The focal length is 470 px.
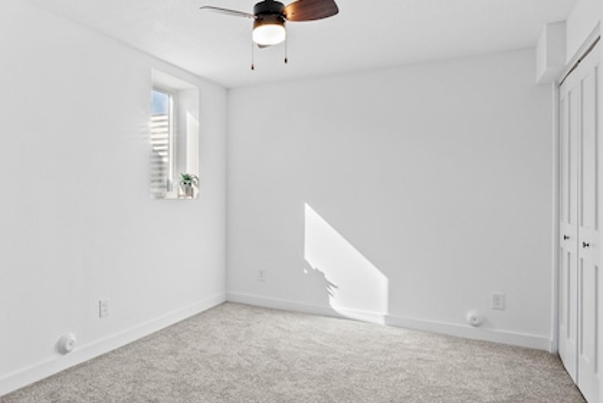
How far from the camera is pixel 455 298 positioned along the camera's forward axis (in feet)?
13.1

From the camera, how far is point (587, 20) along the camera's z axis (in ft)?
8.90

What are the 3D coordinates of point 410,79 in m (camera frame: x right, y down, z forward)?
(0.90, -1.02, 4.13)

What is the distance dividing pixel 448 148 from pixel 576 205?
3.57 ft

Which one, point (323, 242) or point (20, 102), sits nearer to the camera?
point (20, 102)

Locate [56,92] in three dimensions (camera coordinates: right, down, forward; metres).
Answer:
(-1.56, -0.70, 2.82)

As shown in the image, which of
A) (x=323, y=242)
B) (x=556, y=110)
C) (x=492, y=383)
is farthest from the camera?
(x=323, y=242)

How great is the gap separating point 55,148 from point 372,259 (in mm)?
2759

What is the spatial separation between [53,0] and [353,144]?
8.72 feet

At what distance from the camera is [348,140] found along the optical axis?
435 cm

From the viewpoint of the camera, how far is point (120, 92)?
11.0 ft

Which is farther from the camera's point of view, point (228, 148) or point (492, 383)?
point (228, 148)

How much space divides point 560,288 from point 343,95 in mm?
2280

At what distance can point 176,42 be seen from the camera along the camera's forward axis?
337 centimetres

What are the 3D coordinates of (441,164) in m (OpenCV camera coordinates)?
(1.12, -0.30, 4.04)

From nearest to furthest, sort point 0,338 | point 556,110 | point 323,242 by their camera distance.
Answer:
point 0,338
point 556,110
point 323,242

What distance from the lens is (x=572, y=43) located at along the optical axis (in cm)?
305

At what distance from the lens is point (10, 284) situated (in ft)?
8.26

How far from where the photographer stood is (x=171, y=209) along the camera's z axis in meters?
4.00

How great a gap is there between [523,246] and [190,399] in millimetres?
2709

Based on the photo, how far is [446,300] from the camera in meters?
4.02

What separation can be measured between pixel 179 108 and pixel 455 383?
3.26 m
